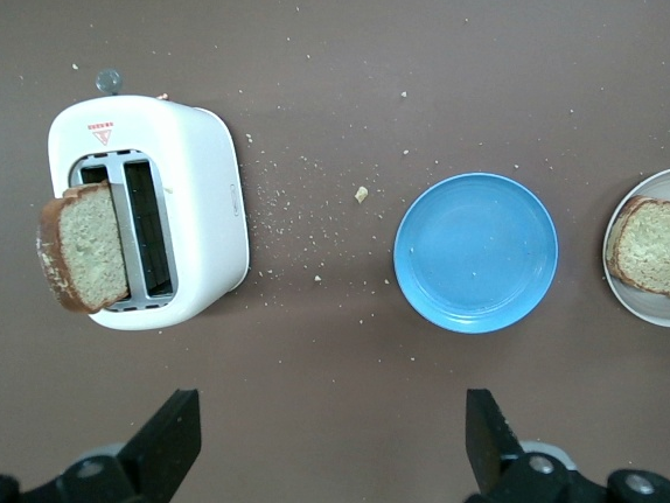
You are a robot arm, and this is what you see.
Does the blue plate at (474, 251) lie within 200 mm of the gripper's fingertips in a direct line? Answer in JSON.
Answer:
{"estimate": false}
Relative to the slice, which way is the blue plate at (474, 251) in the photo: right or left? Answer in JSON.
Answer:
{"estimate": "right"}
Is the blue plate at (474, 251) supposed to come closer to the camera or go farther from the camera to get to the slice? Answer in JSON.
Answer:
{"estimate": "closer"}
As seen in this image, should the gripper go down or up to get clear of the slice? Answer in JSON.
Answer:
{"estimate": "down"}
